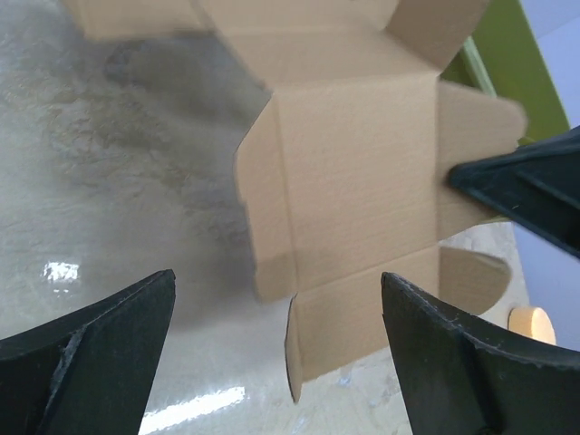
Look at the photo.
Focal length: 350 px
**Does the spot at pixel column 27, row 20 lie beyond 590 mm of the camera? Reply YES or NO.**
NO

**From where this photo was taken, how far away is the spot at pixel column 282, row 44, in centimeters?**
18.4

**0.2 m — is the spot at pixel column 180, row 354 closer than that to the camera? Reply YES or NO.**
NO

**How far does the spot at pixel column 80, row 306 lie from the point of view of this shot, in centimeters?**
22.6

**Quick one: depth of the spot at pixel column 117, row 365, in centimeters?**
9.9

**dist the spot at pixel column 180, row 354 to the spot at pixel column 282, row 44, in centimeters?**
21.9

